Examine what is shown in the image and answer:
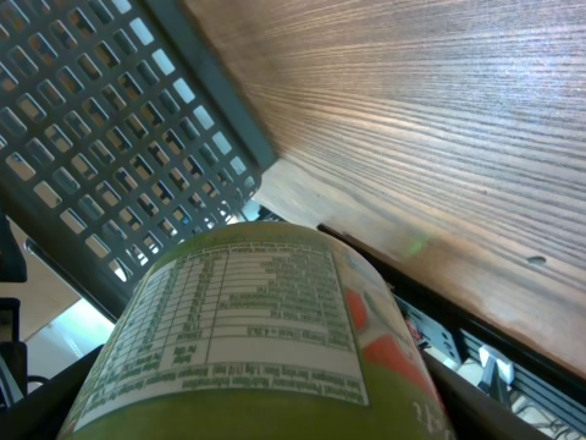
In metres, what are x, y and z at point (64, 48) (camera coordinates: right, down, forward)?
(-0.223, -0.167, 0.366)

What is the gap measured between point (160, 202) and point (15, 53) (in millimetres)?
196

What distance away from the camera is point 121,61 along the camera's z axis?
0.39m

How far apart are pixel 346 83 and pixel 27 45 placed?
304 mm

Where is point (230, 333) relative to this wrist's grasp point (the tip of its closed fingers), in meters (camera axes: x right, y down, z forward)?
(-0.002, -0.017, -0.035)

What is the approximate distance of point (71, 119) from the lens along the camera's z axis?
38.0 cm

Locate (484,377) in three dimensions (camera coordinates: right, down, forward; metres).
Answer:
(0.182, 0.150, 0.392)

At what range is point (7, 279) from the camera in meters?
0.26

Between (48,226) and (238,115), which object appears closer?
(48,226)

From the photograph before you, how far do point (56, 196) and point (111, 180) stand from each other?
0.182ft

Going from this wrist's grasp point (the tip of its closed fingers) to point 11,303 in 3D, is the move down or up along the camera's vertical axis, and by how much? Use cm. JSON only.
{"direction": "down", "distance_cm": 2.6}

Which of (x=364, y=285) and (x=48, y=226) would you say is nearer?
(x=364, y=285)

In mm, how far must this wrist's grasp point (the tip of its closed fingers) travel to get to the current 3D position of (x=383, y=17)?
192

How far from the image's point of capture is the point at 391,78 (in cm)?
24.1

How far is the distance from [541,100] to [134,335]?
0.619 ft

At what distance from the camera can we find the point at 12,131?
354mm

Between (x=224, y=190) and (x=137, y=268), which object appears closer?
(x=137, y=268)

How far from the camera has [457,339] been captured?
1.272 ft

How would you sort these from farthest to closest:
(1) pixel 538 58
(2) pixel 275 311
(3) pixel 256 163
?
(3) pixel 256 163, (1) pixel 538 58, (2) pixel 275 311

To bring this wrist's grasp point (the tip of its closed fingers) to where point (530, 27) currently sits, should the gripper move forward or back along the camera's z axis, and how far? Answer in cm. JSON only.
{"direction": "forward", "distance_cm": 6.5}

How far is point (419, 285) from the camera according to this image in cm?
43.7

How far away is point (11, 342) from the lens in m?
0.25

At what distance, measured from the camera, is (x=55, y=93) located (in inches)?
14.51

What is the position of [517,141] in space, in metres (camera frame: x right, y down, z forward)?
(0.110, -0.039, 0.203)

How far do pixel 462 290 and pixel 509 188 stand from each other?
0.529ft

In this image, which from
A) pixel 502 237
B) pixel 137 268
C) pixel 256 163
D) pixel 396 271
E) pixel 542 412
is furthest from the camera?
pixel 256 163

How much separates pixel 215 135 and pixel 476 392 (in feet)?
1.39
